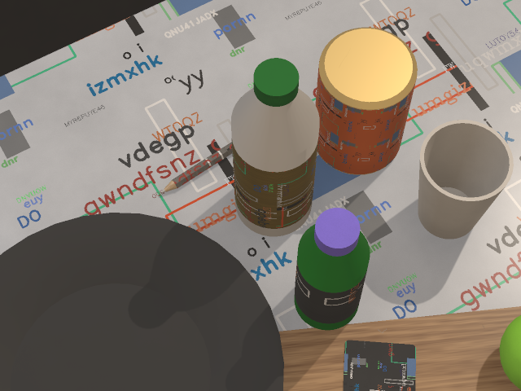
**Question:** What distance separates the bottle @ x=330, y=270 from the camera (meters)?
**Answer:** 0.698

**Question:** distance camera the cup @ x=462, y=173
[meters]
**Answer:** 0.819

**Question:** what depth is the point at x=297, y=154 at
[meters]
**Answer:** 0.712

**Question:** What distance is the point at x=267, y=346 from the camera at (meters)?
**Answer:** 0.765

